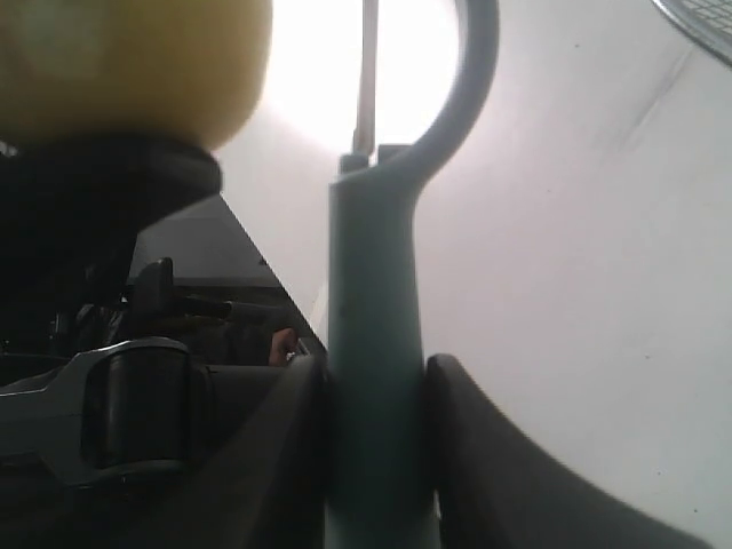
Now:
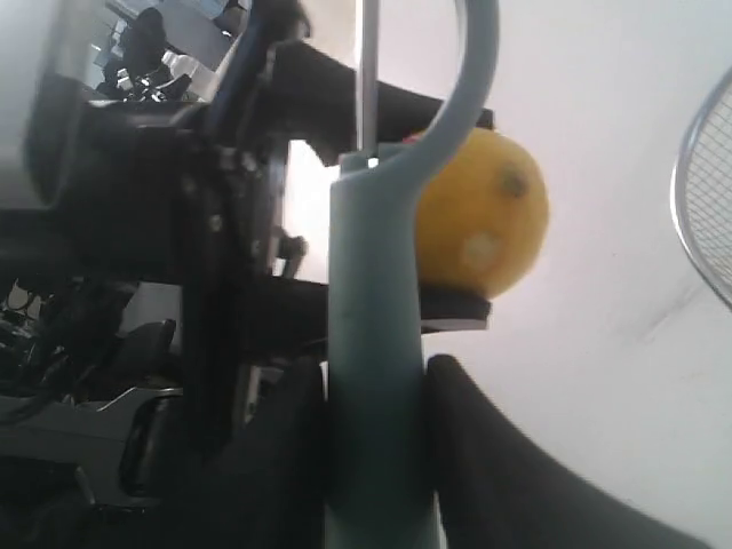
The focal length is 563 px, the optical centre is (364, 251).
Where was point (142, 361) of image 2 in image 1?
[152, 304]
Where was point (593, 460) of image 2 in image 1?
[588, 310]
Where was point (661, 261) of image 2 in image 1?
[636, 33]
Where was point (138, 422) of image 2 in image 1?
[92, 389]
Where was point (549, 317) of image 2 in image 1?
[514, 149]
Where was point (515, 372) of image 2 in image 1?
[487, 226]
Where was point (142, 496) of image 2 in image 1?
[114, 465]
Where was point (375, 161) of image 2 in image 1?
moved
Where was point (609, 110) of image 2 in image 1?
out of view
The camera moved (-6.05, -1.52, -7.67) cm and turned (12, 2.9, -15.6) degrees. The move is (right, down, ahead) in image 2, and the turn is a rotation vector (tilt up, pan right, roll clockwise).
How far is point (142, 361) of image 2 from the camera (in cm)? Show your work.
Match in image 1: (152, 304)
Lens distortion: small
Corrected for the turn = (152, 304) rotated by (-12, -2.9, 15.6) degrees = (88, 361)
Disparity in x = 88 - 142 = -54 px
Pixels from centre = 88 - 364 = -276 px
Depth = (focal length * move right - pixels from centre * move ahead) / disparity = (563 * (-6.05) - (-276) * (-7.67)) / (-54) = (-3406.15 - 2116.92) / (-54) = -5523.07 / (-54) = 102.3 cm
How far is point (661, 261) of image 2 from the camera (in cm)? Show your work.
Match in image 1: (636, 33)
Lens distortion: small
Corrected for the turn = (636, 33) rotated by (-12, -2.9, 15.6) degrees = (621, 233)
Disparity in x = 621 - 661 = -40 px
Pixels from centre = 621 - 364 = 257 px
Depth = (focal length * move right - pixels from centre * move ahead) / disparity = (563 * (-6.05) - 257 * (-7.67)) / (-40) = (-3406.15 - (-1971.19)) / (-40) = -1434.96 / (-40) = 35.9 cm
